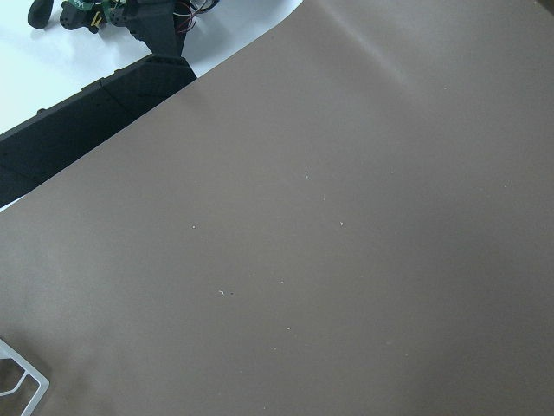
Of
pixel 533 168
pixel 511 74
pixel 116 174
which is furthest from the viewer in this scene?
pixel 116 174

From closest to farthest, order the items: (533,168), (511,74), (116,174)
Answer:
1. (533,168)
2. (511,74)
3. (116,174)

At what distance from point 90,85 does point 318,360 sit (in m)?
0.429

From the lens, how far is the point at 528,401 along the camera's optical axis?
0.369 metres

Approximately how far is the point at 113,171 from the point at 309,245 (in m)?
0.274

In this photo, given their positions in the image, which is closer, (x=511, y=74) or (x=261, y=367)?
(x=261, y=367)

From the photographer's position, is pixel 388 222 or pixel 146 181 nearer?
pixel 388 222

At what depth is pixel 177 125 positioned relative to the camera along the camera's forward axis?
0.524 metres

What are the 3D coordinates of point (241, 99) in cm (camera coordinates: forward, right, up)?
(51.7, -4.6, 14.3)

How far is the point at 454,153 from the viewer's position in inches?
17.56

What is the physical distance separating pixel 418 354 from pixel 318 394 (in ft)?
0.349

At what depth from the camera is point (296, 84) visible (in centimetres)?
50.8

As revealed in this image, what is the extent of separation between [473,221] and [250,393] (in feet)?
0.962

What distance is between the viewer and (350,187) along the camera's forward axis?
1.500 ft

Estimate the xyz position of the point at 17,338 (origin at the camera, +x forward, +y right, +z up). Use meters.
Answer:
(0.481, -0.312, -0.154)

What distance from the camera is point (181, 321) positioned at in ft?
1.477

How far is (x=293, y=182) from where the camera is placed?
47.2 centimetres

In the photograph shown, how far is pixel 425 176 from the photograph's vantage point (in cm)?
44.5

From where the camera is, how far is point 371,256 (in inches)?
17.00

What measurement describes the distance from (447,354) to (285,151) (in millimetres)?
279

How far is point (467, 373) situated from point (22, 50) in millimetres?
885

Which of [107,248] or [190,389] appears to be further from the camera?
[107,248]

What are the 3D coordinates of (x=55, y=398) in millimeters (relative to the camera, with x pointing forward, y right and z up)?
(452, -250, -212)
